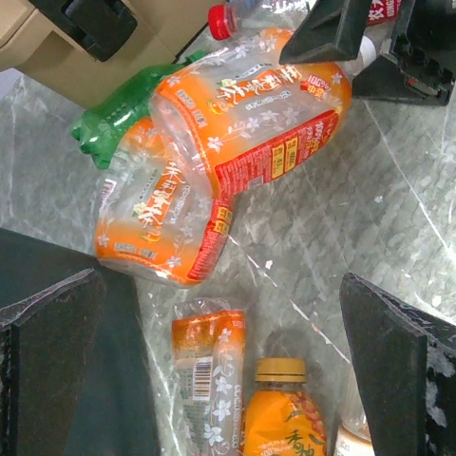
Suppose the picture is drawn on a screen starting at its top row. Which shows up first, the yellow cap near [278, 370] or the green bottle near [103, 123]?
the green bottle

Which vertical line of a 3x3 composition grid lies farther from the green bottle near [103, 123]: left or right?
right

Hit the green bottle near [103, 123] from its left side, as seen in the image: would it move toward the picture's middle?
yes

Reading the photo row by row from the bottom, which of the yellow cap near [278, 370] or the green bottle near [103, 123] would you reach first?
the yellow cap

